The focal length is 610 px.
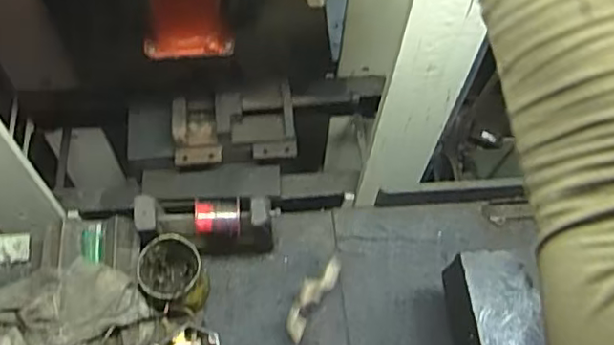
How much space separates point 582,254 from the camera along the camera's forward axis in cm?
24.0

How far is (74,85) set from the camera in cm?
124.0

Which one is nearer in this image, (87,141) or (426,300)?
(426,300)

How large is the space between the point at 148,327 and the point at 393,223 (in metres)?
0.38

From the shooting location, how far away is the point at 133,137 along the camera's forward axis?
1.12m

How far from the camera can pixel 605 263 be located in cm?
23.1

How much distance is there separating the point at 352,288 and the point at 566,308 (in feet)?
2.01

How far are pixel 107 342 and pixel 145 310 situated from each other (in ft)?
0.18

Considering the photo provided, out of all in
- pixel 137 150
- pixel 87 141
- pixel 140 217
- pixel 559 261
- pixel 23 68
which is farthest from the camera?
pixel 87 141

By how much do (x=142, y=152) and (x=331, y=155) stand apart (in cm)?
60.3

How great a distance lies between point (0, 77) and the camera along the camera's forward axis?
1188mm

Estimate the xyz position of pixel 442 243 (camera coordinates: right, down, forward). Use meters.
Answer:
(0.198, 0.103, 0.892)

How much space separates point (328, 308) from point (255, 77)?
0.83 metres

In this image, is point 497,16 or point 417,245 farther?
point 417,245

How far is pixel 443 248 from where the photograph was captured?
889 mm

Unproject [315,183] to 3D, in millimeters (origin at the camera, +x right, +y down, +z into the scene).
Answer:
(17, 20, 1173)

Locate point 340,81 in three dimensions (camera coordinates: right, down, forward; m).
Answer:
(0.071, -0.193, 1.298)

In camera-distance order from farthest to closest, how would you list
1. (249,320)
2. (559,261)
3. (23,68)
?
(23,68)
(249,320)
(559,261)

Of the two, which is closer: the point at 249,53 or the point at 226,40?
the point at 226,40

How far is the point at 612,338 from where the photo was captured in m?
0.22

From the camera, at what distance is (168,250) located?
2.641ft

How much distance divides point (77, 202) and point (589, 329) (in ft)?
3.42

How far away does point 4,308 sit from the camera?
69.0cm
